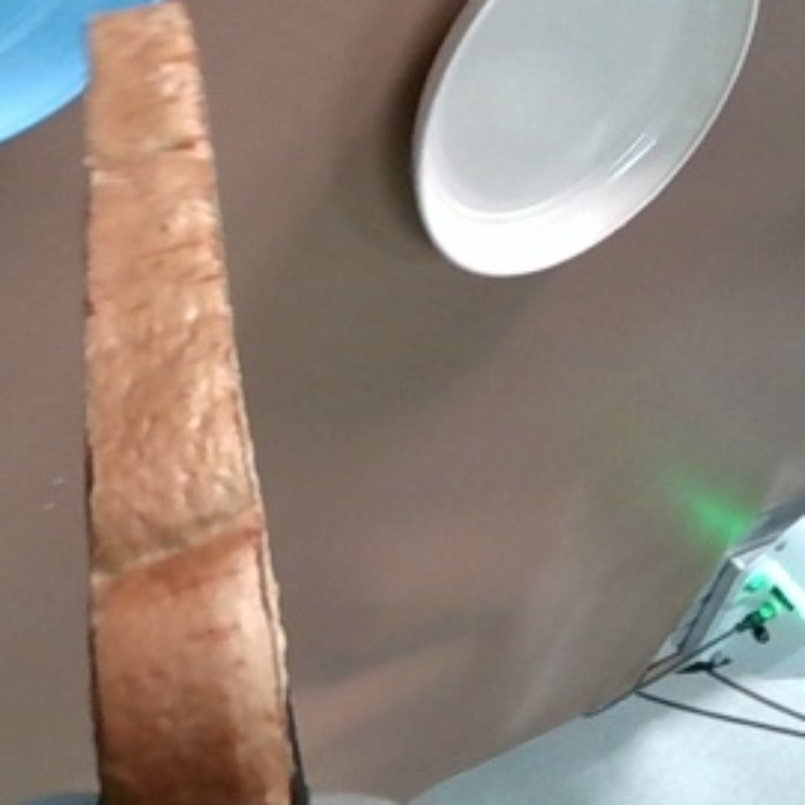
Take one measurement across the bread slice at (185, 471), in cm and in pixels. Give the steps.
True span ≈ 1.7 cm
Opposite edges: (89, 482), (252, 464)
Apparent span = sqrt((252 - 89)^2 + (482 - 464)^2) = 164 px
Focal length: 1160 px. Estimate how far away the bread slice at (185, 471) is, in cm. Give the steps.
Distance = focal length * true span / apparent span = 1160 * 1.7 / 164 = 12.0 cm
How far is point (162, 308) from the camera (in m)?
0.137
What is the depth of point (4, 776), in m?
0.658
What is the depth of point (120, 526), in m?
0.119
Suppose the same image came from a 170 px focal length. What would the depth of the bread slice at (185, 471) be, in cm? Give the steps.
Distance = focal length * true span / apparent span = 170 * 1.7 / 164 = 1.8 cm
